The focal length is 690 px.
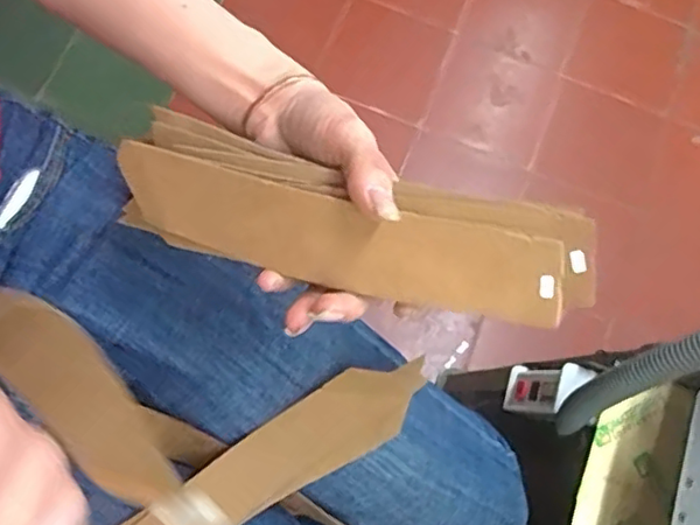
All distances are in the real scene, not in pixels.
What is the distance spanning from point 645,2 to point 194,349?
1.18 metres

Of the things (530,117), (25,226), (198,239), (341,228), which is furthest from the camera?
(530,117)

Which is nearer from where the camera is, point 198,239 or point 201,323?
point 198,239

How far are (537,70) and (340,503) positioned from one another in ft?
3.08

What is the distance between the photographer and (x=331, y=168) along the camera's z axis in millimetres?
314

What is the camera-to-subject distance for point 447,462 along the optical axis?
0.46 meters

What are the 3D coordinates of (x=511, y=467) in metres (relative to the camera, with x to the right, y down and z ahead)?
(0.119, 0.150, 0.504)

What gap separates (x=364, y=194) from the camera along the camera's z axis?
0.935ft

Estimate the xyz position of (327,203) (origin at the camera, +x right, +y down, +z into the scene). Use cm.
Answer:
(-1.0, -2.6, 30.3)

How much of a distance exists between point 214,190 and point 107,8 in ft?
0.41

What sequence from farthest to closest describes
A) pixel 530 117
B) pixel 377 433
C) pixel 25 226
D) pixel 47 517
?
pixel 530 117 > pixel 377 433 > pixel 25 226 > pixel 47 517

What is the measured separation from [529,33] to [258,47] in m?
0.95

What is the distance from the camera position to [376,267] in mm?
304

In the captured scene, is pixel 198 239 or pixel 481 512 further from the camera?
pixel 481 512

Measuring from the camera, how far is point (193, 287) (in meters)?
0.42

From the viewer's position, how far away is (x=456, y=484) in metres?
0.46

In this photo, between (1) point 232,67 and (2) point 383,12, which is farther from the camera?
(2) point 383,12

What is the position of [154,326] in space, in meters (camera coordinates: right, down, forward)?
(-0.117, 0.038, 0.412)

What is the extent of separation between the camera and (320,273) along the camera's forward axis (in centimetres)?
30.8

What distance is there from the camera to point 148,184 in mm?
356

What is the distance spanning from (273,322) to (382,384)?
0.262 ft

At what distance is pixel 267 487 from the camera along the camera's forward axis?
417 mm

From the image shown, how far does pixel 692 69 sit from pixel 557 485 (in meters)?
0.83
